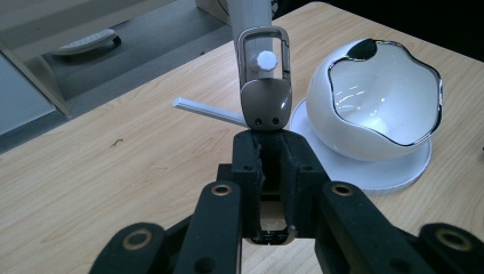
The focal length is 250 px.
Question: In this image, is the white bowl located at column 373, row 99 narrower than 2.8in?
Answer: No.

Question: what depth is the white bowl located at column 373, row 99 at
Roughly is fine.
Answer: 12in.

